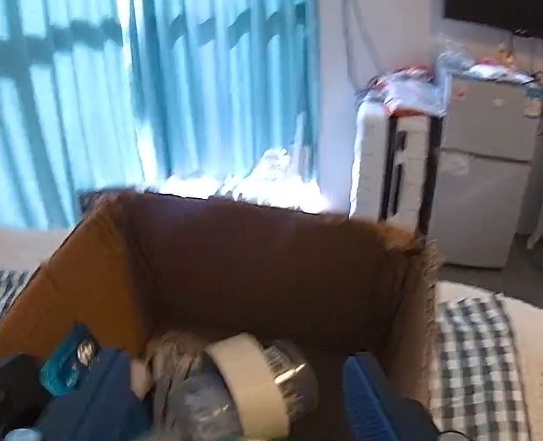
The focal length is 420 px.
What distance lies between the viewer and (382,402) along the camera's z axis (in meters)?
0.10

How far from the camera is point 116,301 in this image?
0.31m

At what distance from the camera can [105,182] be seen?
1.94m

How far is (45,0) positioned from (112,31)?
0.53 m

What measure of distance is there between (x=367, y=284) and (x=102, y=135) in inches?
73.63

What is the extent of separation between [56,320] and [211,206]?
130 millimetres

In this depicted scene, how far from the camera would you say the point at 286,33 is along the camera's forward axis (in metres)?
1.88

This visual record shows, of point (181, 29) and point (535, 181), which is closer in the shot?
point (535, 181)

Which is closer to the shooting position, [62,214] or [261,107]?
[62,214]

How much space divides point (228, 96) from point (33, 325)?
199.4cm

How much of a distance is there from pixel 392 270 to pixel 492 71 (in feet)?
4.96

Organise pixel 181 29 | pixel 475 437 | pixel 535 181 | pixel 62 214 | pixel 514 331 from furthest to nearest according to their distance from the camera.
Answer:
pixel 181 29, pixel 535 181, pixel 62 214, pixel 514 331, pixel 475 437

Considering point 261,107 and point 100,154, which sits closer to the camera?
point 100,154

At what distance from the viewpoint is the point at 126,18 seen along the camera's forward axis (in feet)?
6.13

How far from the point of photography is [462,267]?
1.72 m

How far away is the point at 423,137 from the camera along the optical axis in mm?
1487

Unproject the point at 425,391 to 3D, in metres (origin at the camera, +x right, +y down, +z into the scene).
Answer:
(0.071, 0.075, 0.172)

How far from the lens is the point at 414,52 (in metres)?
1.71

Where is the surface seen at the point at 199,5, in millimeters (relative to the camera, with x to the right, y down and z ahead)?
(-334, -1067, 1896)

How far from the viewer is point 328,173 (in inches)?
81.77

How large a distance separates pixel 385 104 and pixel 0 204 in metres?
1.42

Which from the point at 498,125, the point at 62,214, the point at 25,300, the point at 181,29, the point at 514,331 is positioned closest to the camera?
the point at 25,300

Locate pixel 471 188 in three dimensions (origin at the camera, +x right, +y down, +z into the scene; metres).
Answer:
(0.787, -0.135, 1.547)
